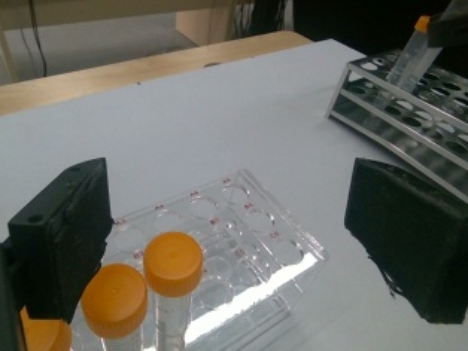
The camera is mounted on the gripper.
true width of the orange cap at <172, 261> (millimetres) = 19
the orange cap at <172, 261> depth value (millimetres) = 110
